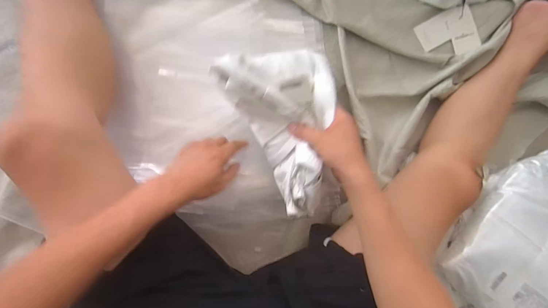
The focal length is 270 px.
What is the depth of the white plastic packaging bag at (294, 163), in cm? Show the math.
Opposite edges: (225, 54), (313, 214)
Physical size: about 31.8 cm
Apparent size = sqrt((313 - 225)^2 + (214 - 54)^2) = 183 px
Depth = focal length * physical size / apparent size = 270 * 31.8 / 183 = 46.9 cm
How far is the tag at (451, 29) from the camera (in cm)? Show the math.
Opposite edges: (421, 45), (475, 24)
Physical size: about 13.6 cm
Apparent size = sqrt((475 - 421)^2 + (45 - 24)^2) = 58 px
Depth = focal length * physical size / apparent size = 270 * 13.6 / 58 = 63.3 cm
